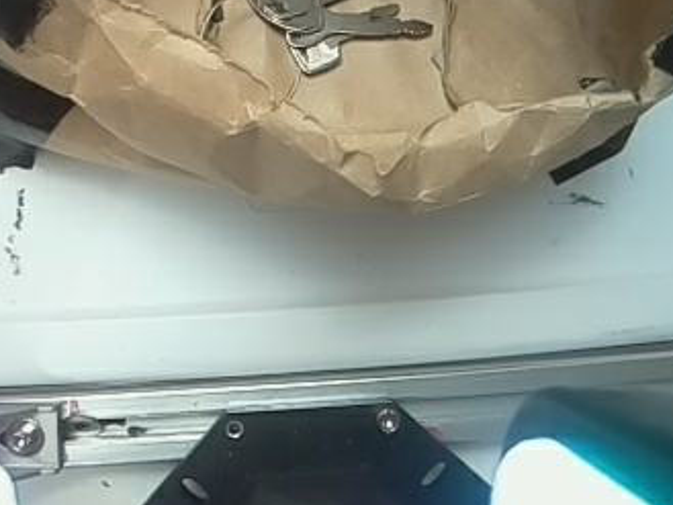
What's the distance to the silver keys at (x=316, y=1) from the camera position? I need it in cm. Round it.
28

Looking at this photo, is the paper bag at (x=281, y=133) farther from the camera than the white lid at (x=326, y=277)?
No

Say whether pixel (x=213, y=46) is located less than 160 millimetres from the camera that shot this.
No

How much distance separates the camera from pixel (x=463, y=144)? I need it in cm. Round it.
17

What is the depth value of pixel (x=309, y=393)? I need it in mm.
281

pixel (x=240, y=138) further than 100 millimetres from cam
Yes

